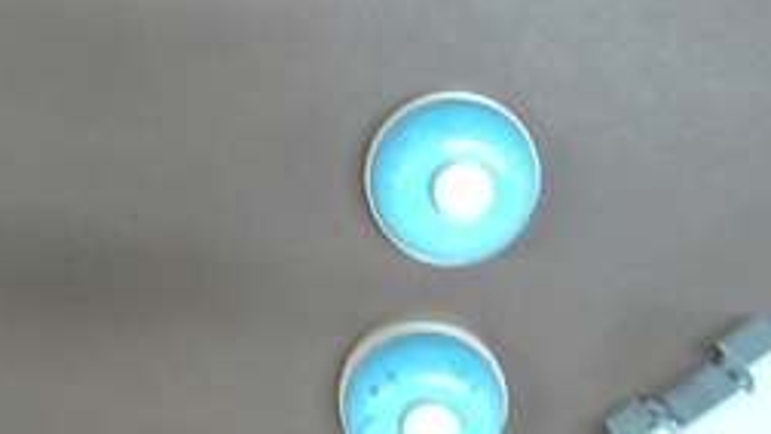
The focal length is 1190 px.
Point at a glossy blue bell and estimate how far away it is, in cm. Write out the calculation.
Location: (451, 163)
Edge pixels: (365, 178), (540, 178)
Size in pixels = 540 − 365 = 175 px
True size ≈ 6.3 cm
Distance = focal length × true size / size in pixels = 1190 × 6.3 / 175 = 42.8 cm
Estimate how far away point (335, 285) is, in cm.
45.4
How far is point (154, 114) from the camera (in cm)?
44.4
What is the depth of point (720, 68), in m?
0.43
